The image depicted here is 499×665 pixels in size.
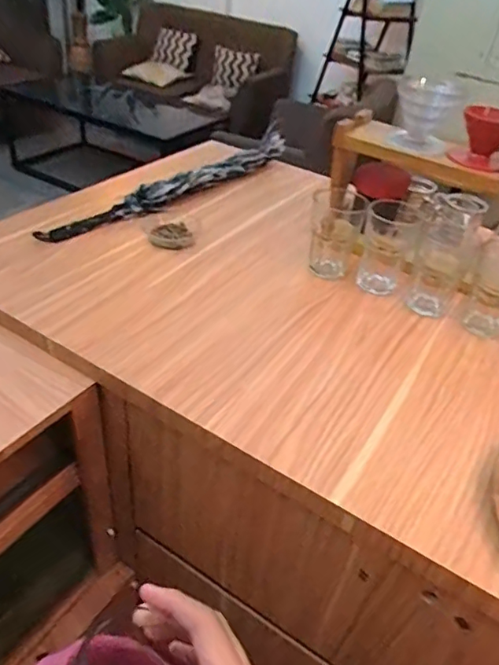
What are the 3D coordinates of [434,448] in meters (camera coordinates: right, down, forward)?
(0.213, 0.134, 0.610)

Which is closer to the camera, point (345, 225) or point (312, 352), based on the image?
point (312, 352)

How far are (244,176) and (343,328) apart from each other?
48.9 centimetres

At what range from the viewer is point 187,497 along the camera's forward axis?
0.733m

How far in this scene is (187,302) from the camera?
777 millimetres

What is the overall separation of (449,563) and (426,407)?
0.205 meters

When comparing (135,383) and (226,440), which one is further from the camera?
(135,383)

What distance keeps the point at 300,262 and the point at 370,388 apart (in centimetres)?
31.8

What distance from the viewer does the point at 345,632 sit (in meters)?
0.653

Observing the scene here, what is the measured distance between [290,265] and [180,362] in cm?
31.5

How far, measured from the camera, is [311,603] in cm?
67.6

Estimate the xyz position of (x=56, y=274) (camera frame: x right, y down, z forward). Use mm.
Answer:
(-295, -88, 805)

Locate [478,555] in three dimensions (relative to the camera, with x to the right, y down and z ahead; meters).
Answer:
(0.221, 0.215, 0.508)

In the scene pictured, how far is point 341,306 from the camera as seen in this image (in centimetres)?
81.7

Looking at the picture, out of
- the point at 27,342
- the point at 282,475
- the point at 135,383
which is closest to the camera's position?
the point at 282,475

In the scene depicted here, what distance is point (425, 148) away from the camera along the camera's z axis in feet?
2.811

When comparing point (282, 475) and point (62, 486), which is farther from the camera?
point (62, 486)

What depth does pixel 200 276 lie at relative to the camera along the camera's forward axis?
0.831m

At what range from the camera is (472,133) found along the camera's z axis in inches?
31.38

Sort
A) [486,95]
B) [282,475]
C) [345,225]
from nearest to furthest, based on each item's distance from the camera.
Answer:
[282,475]
[345,225]
[486,95]

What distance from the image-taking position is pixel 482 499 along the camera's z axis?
557 millimetres

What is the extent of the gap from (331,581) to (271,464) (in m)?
0.176

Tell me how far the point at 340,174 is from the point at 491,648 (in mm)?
700
